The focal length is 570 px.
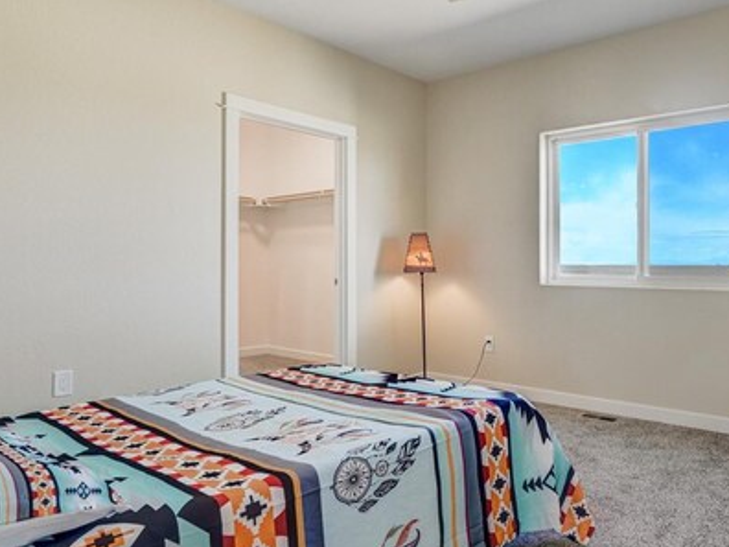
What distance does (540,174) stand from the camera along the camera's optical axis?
4.17 meters

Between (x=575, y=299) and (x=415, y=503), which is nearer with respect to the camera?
(x=415, y=503)

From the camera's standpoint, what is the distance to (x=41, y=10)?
9.47 feet

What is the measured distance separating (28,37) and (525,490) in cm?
294

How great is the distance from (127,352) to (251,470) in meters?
1.97

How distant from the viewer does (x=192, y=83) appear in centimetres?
342

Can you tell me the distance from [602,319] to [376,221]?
1.86 metres

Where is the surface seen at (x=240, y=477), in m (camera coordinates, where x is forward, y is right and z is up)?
(1.42, -0.29, -0.49)

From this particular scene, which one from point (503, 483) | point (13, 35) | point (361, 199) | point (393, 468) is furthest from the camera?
point (361, 199)

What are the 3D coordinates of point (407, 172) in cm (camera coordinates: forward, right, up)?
(478, 38, 85)

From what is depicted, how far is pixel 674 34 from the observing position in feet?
11.3

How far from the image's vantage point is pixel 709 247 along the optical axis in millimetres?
3382

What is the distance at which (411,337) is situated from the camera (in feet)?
15.9

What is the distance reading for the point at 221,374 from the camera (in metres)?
3.60

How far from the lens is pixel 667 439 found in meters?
3.18

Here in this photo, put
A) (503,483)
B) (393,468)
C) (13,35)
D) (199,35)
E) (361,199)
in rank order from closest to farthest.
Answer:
1. (393,468)
2. (503,483)
3. (13,35)
4. (199,35)
5. (361,199)

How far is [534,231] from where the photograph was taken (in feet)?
13.8

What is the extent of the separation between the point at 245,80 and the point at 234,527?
2.96 m

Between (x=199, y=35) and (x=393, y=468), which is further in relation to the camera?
(x=199, y=35)

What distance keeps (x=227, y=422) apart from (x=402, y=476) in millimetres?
604

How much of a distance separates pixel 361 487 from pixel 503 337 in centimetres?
305

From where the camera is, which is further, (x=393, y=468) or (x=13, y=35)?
(x=13, y=35)

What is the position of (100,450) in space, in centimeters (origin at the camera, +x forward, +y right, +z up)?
(168, -71, -49)
